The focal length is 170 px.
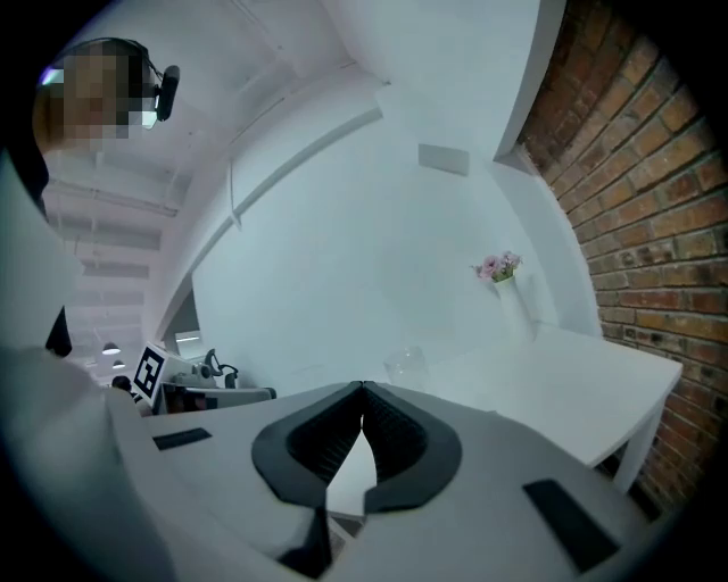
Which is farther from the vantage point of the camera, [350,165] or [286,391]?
[286,391]

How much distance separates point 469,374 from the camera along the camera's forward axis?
0.574 m

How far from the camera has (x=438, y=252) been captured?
0.673 m

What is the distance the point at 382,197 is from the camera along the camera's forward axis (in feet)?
2.457

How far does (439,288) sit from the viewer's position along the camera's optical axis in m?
0.671

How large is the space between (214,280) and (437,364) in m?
1.739

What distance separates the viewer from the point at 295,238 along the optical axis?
0.906 m

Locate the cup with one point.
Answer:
[406,365]

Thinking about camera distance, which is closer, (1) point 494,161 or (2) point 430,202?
(1) point 494,161

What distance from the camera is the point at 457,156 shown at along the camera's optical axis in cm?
53.2

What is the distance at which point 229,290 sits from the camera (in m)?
1.119

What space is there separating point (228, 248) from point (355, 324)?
3.987 feet

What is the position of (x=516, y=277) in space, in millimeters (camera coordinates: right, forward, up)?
(541, 490, 56)

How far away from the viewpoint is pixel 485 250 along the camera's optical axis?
0.608 metres

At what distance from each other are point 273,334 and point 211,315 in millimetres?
867

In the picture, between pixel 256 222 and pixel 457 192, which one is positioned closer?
pixel 457 192

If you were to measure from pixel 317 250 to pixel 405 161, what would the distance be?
24.83 inches

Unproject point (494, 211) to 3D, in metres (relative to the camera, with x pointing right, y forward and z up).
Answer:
(0.519, 0.552, 0.327)
